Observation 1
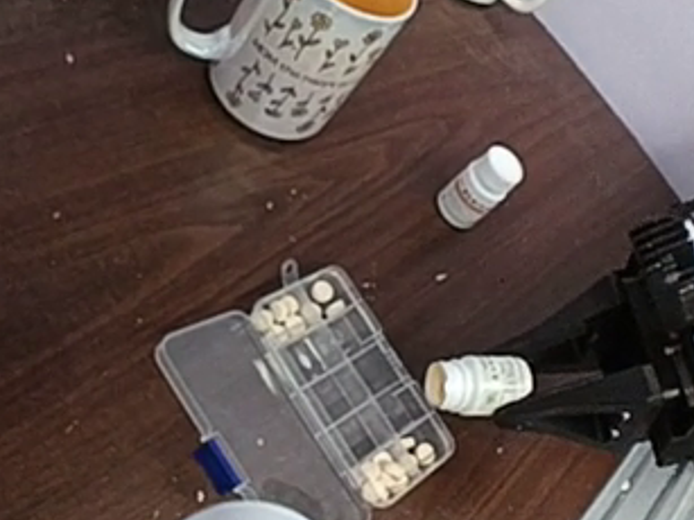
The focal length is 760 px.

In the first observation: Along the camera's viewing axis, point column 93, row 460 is 33cm out.
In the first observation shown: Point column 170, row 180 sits 42cm from the camera.
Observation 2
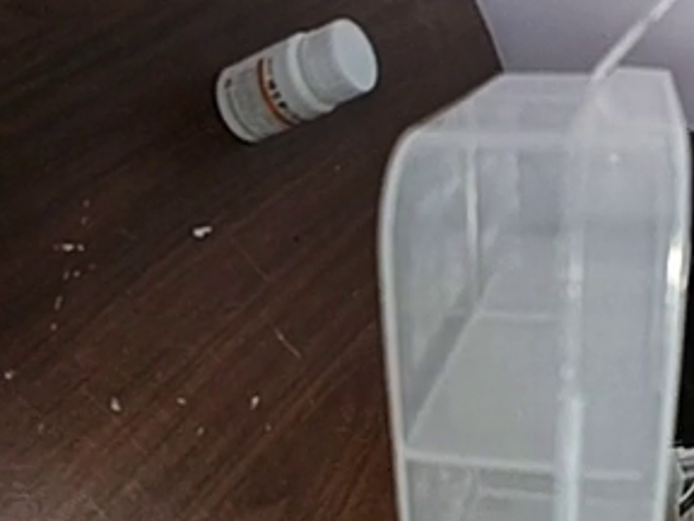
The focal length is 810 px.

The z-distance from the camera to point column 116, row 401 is 25cm.
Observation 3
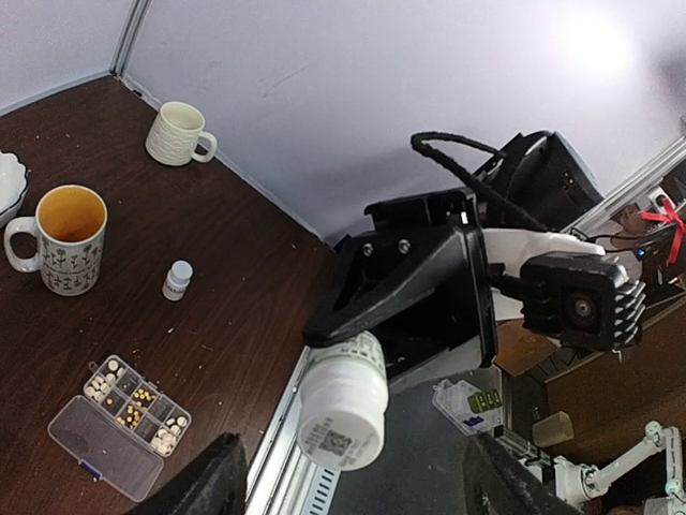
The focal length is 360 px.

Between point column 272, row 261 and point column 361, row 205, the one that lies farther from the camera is point column 361, row 205.
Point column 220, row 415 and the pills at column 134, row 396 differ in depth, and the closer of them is the pills at column 134, row 396.
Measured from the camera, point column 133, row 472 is 31cm away.
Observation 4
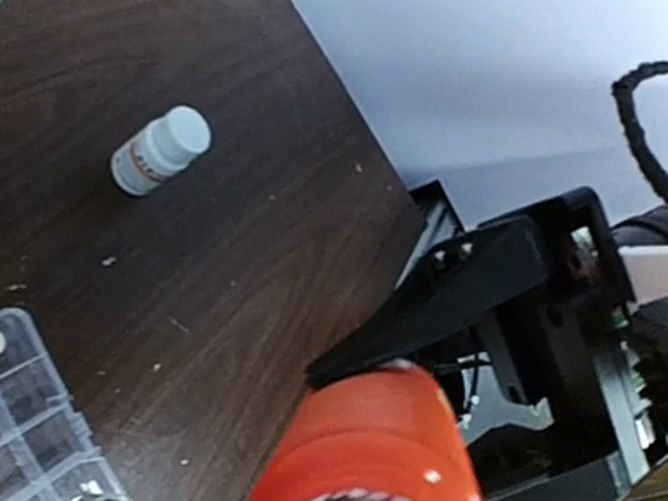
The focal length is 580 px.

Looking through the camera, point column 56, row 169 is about 30cm away.
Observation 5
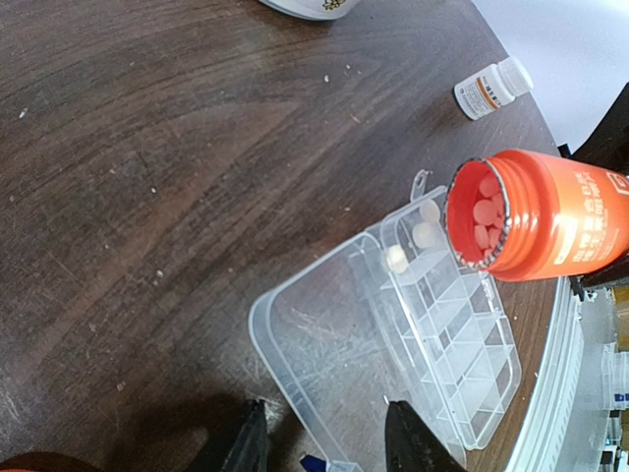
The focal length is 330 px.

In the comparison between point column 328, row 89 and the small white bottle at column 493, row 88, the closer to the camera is point column 328, row 89.
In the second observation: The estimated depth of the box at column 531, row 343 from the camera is 6cm.
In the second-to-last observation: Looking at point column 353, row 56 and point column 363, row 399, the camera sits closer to point column 363, row 399.
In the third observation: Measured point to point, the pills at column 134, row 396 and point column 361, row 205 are 56cm apart.
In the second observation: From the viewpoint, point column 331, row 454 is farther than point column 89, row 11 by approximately 6cm.
